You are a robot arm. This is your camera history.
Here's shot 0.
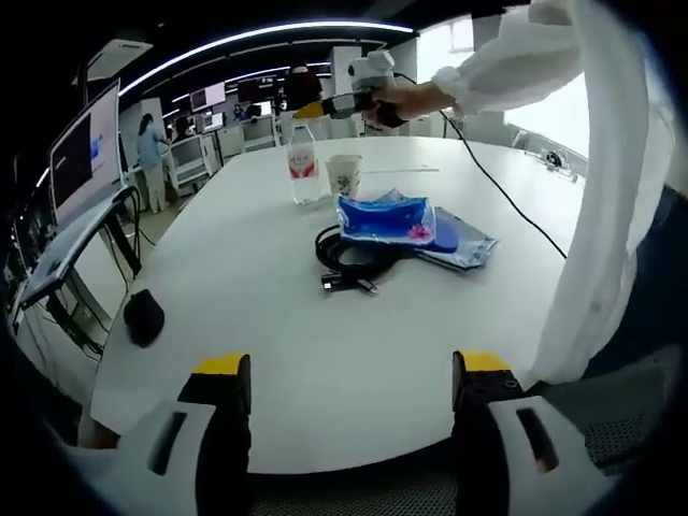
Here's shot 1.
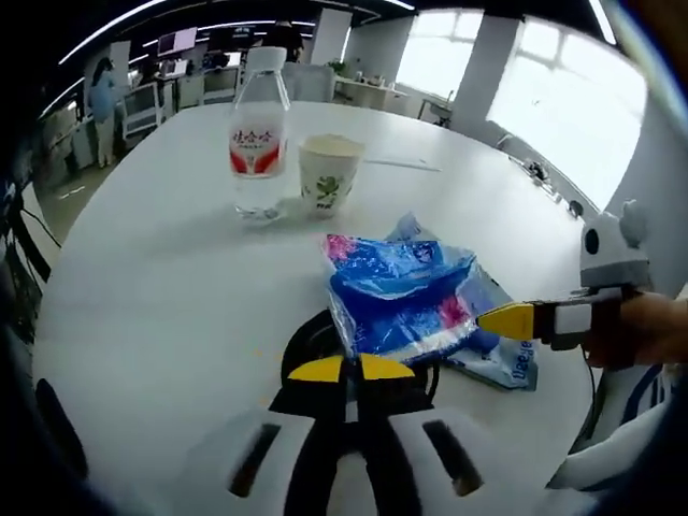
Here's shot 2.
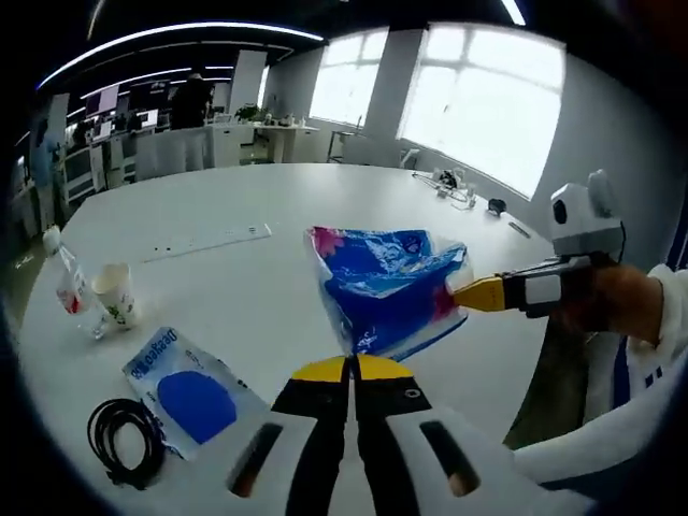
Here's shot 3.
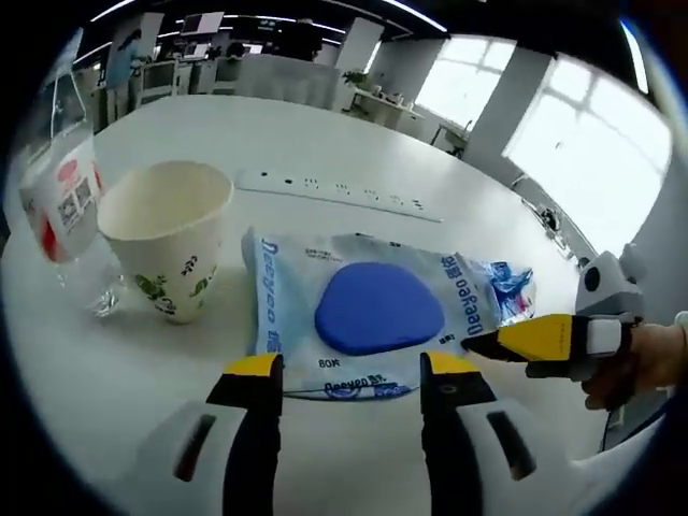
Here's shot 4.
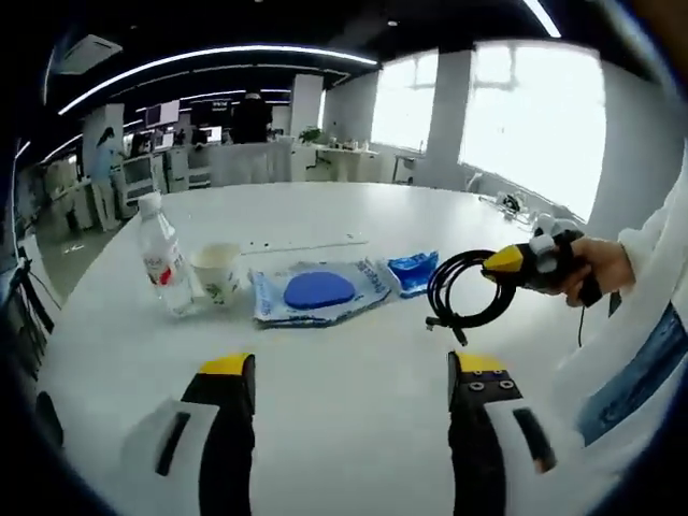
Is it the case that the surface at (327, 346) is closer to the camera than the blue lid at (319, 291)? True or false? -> True.
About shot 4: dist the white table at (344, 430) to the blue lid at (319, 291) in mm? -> 206 millimeters.
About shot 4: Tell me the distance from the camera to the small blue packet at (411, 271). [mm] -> 407 millimeters.
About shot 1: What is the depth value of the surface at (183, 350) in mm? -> 123 millimeters.
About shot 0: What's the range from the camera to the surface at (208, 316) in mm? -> 225 millimeters.
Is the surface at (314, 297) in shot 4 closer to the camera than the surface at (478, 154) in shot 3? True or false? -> True.
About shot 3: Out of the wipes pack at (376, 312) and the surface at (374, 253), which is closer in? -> The wipes pack at (376, 312).
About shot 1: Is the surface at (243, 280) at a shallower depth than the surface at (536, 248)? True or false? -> True.
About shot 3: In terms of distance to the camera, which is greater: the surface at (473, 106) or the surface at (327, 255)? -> The surface at (473, 106).
